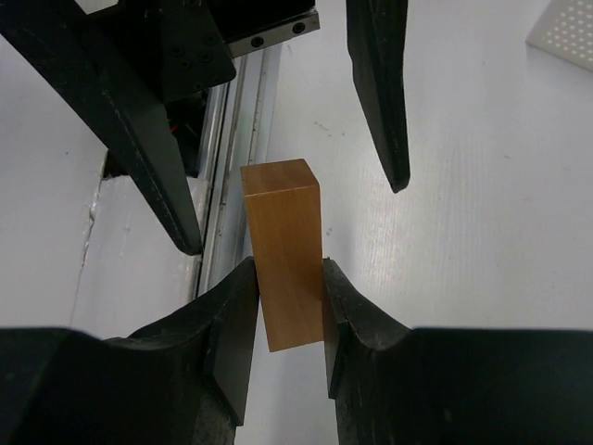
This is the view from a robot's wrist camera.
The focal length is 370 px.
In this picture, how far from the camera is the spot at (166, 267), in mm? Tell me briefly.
The camera is 421 mm from the spot at (166, 267).
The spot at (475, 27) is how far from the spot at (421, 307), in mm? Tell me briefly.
~337 mm
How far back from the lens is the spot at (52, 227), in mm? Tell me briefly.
Around 461 mm.
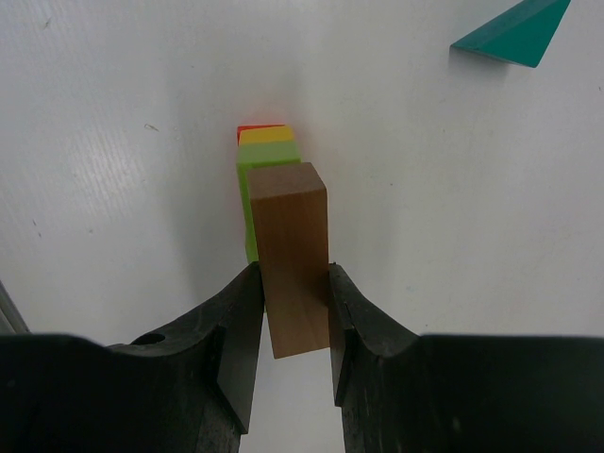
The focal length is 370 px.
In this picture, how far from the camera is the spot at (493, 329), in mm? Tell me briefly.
The camera is 300 mm from the spot at (493, 329).
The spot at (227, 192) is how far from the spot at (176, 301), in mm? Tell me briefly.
~87 mm
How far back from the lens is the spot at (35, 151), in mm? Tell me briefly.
Around 184 mm.
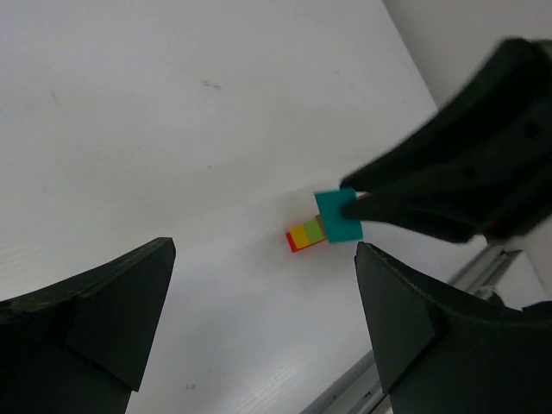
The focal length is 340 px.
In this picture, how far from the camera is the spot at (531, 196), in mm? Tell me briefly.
The camera is 168 mm from the spot at (531, 196).
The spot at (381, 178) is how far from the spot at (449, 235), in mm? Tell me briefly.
~56 mm
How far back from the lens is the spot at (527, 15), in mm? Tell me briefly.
Around 634 mm.
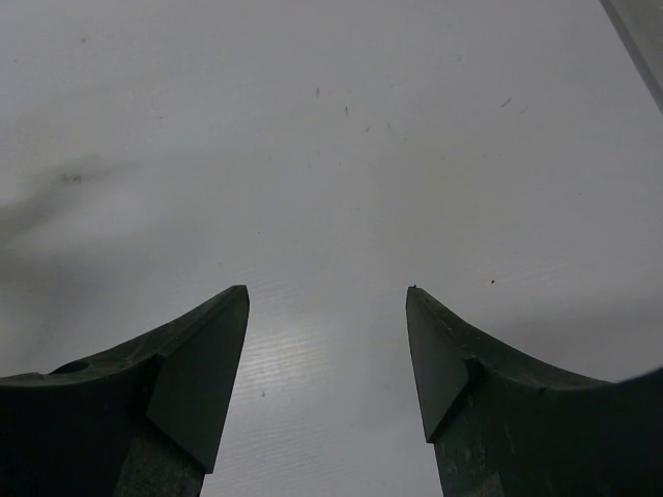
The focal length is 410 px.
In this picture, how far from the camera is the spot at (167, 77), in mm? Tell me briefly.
The camera is 422 mm from the spot at (167, 77).
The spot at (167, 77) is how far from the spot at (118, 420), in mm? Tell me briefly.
~436 mm
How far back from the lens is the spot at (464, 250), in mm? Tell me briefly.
Around 343 mm.
